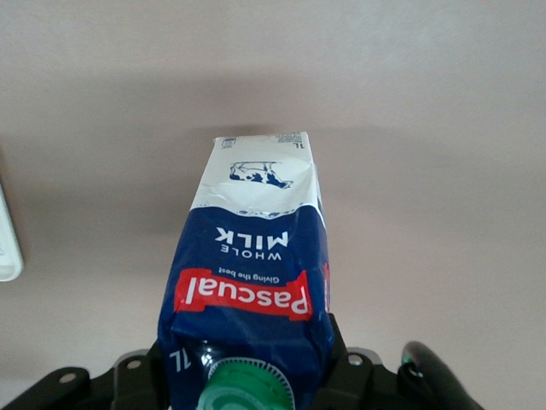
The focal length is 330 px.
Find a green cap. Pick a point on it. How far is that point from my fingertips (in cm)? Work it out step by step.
Where the fingertips would meet: pixel (253, 326), depth ≈ 16.4 cm
Green cap: pixel (240, 386), depth ≈ 10.5 cm
Ahead = object depth − fingertip depth = 10.5 − 16.4 = -5.9 cm
Right of the fingertips ≈ 0.0 cm
Down from the fingertips ≈ -0.2 cm
Straight-line distance = √(ahead² + right² + down²) = √((-5.9)² + 0.0² + (-0.2)²) = 5.9 cm
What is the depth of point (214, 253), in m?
0.145
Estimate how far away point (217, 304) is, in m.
0.122
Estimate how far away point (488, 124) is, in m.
0.348
